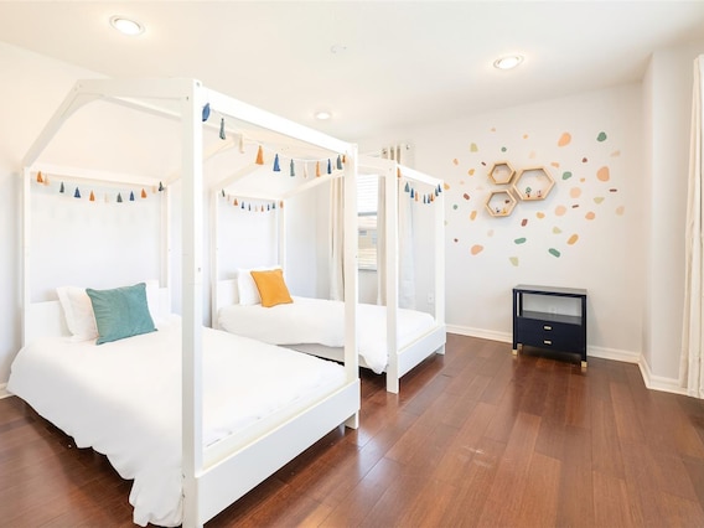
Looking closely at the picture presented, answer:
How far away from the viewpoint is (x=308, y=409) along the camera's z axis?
72.1 inches

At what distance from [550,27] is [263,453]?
3059 millimetres

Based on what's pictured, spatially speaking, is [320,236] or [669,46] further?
[320,236]

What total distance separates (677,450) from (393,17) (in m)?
3.00

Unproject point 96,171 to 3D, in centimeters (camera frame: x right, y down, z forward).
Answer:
(-199, -72, 276)

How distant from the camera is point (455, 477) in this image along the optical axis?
171 centimetres

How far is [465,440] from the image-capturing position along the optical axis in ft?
6.64

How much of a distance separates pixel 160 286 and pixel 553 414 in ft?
11.1

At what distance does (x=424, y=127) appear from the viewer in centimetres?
429

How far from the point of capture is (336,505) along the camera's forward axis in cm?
153

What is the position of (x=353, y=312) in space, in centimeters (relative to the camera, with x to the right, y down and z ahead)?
(1, 30, 213)

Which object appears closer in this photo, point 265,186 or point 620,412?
point 620,412

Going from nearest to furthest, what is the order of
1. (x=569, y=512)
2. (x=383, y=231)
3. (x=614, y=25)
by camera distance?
(x=569, y=512), (x=614, y=25), (x=383, y=231)

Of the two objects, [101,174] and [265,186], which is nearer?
[101,174]

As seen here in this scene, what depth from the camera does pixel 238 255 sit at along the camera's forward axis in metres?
4.10

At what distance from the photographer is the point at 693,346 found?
7.66ft

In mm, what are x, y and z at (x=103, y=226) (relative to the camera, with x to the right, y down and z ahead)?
(-2105, -322, 3005)

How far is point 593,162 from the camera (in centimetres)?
337

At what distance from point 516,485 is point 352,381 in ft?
3.20

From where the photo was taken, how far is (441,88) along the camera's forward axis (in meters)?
3.25

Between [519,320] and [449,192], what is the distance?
1667 millimetres

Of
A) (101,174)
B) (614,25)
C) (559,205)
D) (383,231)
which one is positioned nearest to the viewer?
(614,25)

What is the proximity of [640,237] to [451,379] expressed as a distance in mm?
2207
